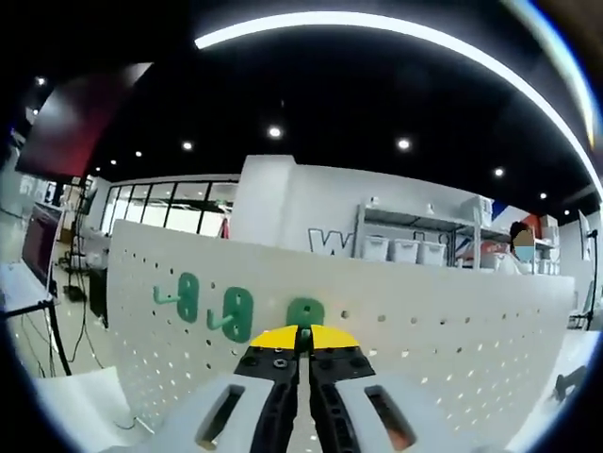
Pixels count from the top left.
Prompt: distance from camera to the spot at (424, 183) in m?
Response: 2.52

Prompt: Need depth of the spot at (226, 181) from the camera. Give it in m.
Response: 3.51

Prompt: So how far away from us is the spot at (203, 293) in this picture in m?
Response: 0.14

Prompt: How much depth separates the spot at (449, 252) from the spot at (216, 187) in m?
Response: 1.28

Prompt: How far back from the lens is the spot at (402, 231) in m?
Response: 2.44

Prompt: Can you tell how far the spot at (246, 198) is from the camera in m?
Response: 2.57

